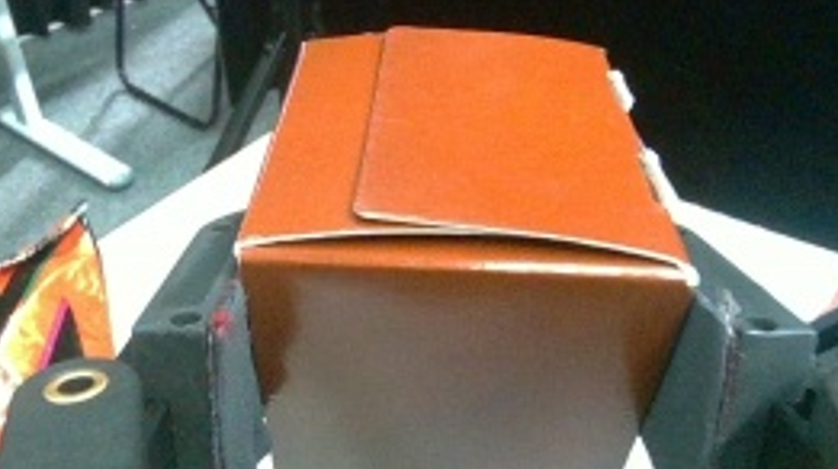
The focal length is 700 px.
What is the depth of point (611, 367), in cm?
8.7
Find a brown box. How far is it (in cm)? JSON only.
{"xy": [467, 271], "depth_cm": 8.0}
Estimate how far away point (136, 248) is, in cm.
51.2
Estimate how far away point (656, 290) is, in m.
0.08
